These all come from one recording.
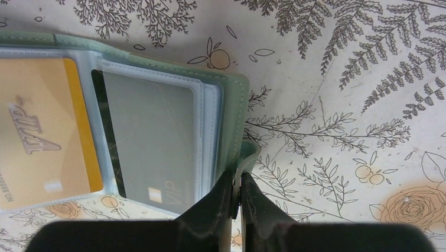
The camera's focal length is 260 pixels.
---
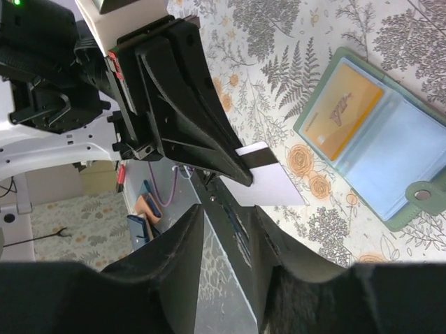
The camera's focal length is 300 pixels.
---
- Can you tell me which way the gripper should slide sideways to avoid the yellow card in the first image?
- right
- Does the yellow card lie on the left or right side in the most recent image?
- right
